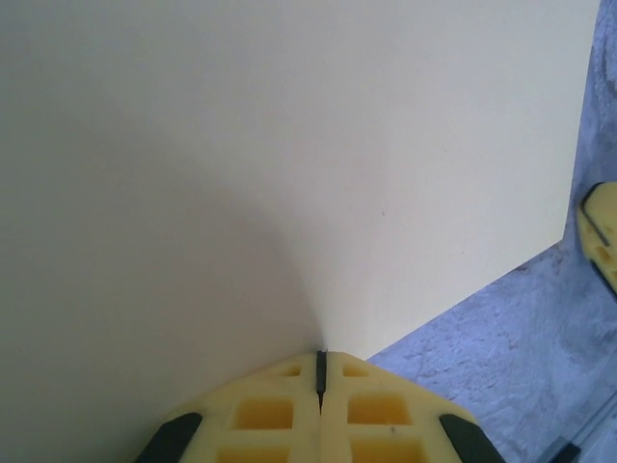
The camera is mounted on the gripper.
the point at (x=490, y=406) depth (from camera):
18 centimetres
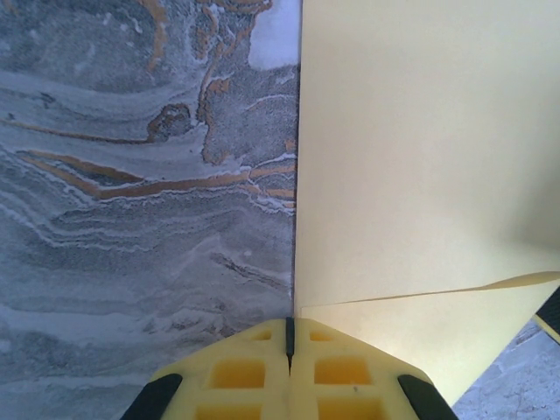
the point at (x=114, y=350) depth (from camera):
8 centimetres
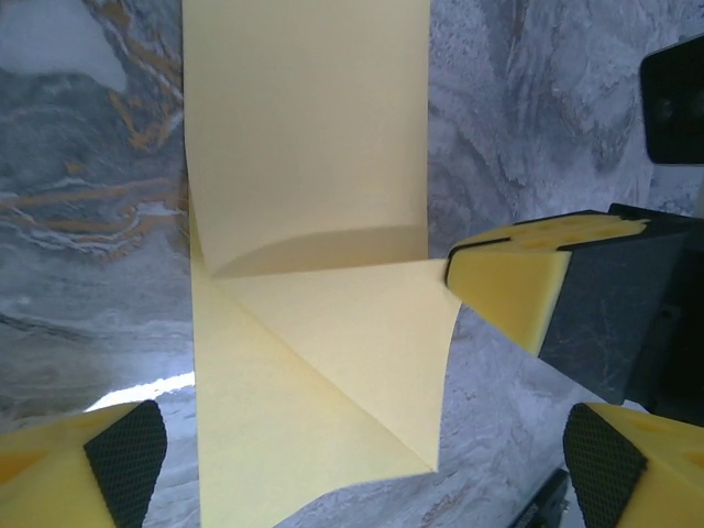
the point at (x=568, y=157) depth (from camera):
29 centimetres
